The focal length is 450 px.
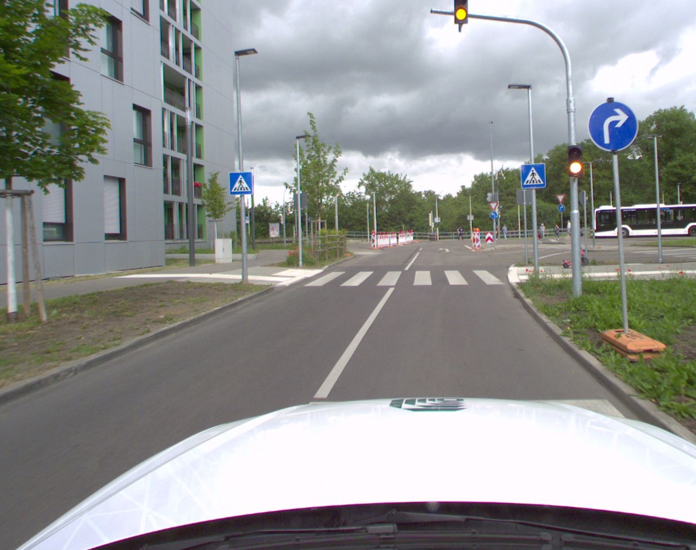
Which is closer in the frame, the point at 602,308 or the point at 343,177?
the point at 602,308

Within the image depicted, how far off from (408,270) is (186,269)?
7.84 metres

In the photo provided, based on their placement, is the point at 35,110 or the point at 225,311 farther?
the point at 225,311

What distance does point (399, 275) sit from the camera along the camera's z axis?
48.7ft

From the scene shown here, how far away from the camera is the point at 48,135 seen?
25.2 ft

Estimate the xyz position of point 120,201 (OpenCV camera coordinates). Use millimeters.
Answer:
(-7862, -2664, 17518)

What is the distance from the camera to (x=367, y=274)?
50.5ft

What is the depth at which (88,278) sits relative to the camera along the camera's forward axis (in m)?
14.6

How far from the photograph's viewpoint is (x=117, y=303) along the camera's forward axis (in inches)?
376

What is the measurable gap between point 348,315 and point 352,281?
17.8ft

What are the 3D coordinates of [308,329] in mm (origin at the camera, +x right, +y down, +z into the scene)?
(-540, 814, 7411)

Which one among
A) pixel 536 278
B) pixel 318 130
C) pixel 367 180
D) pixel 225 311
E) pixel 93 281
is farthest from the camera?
pixel 367 180

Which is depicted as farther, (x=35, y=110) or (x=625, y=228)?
(x=625, y=228)

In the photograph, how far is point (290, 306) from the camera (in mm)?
9533

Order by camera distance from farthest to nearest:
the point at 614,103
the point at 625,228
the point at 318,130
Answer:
the point at 625,228 → the point at 318,130 → the point at 614,103

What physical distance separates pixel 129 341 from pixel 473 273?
10.7 metres

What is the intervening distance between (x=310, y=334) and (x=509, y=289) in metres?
5.89

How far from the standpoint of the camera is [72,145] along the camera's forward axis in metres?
7.73

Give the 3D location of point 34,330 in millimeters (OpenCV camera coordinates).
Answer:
(-4249, 709, 7248)

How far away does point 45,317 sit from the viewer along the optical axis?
8.05 metres

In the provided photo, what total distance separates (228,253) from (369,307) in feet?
42.6

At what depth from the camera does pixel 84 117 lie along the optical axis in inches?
310

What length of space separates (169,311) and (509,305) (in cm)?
623
